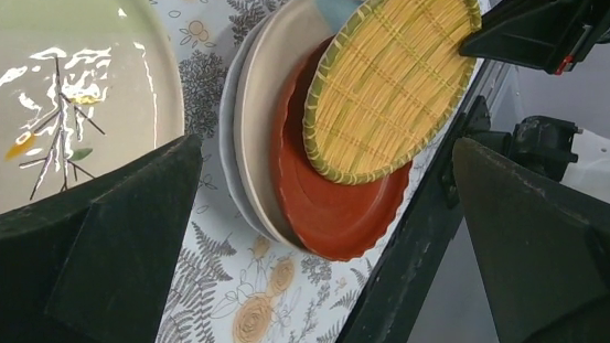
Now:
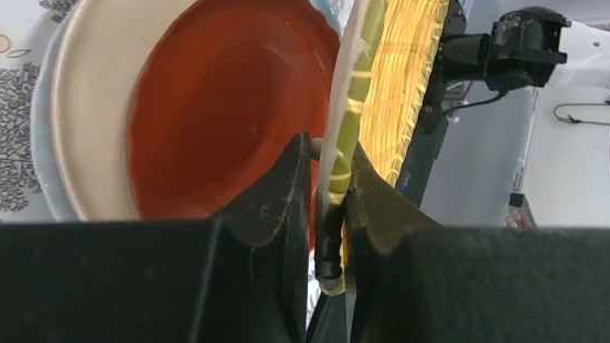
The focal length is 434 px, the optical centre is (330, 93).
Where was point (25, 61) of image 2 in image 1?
[212, 51]
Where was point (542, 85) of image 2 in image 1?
[557, 180]
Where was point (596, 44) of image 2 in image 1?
[603, 150]
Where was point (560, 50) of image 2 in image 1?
[572, 151]
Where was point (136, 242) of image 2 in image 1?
on the gripper
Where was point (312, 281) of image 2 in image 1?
[342, 306]
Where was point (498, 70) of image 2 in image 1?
[518, 162]
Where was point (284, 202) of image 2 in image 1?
on the gripper
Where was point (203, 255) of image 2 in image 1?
on the gripper
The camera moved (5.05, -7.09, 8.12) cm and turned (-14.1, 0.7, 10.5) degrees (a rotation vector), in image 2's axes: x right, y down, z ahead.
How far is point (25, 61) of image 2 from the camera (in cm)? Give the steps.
Match in image 1: (212, 51)
Lens distortion: small
Corrected for the turn = (212, 51) rotated by (14.1, -0.7, -10.5) degrees = (184, -37)
Disparity in x = 184 - 25 = 159 px
Pixels from centre = 184 - 330 = -146 px
Depth = (focal length * move right - pixels from centre * move ahead) / disparity = (434 * 5.05 - (-146) * 8.12) / 159 = (2191.7 - (-1185.52)) / 159 = 3377.22 / 159 = 21.2 cm
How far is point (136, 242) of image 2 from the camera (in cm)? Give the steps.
Match in image 1: it moves with the camera, so can't triangulate
Depth ~ 3.3 cm
